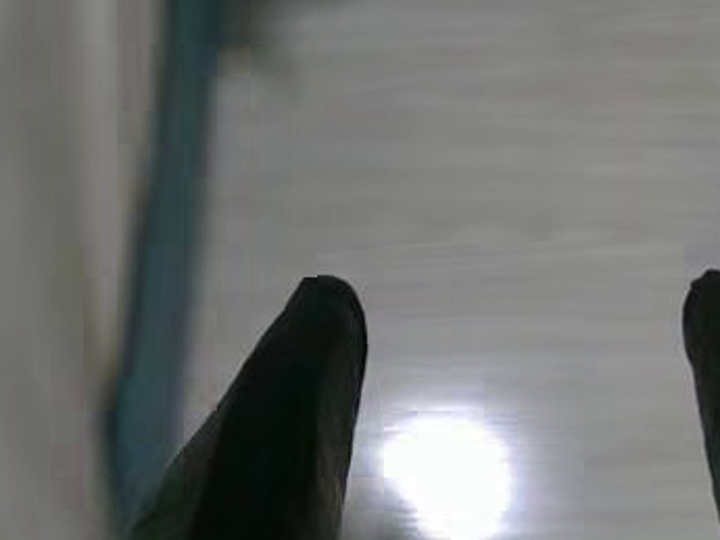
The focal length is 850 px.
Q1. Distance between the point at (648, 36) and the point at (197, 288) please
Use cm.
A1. ~48.2cm

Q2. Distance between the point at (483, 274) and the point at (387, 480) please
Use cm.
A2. ~18.6cm

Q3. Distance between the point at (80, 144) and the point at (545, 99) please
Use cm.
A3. ~51.3cm

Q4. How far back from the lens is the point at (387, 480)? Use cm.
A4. ~66.6cm

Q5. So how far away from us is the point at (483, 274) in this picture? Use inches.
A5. ~28.4in

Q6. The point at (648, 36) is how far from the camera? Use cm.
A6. ~79.1cm

